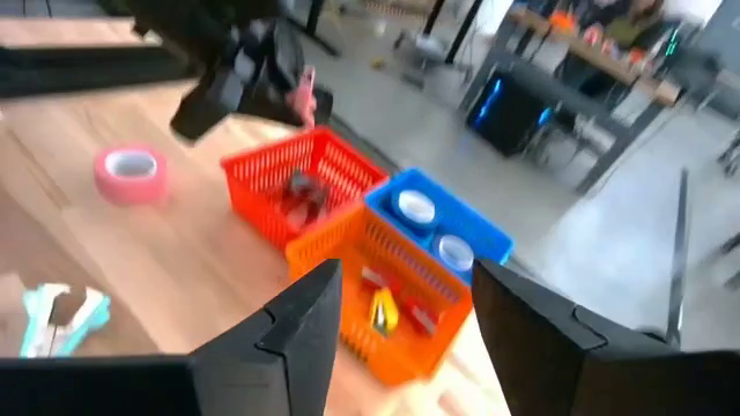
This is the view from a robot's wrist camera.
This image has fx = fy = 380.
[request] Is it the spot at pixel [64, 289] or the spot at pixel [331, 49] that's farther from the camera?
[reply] the spot at pixel [331, 49]
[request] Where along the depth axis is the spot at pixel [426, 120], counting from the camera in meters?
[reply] 2.84 metres
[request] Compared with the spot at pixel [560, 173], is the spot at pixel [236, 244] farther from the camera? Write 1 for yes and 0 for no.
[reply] 0
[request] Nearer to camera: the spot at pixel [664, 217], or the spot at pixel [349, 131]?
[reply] the spot at pixel [349, 131]
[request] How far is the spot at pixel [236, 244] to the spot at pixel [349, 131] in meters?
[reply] 2.02 metres
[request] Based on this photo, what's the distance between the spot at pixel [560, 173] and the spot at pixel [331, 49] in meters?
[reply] 2.15 metres
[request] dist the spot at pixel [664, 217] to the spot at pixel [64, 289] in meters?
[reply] 3.76 metres
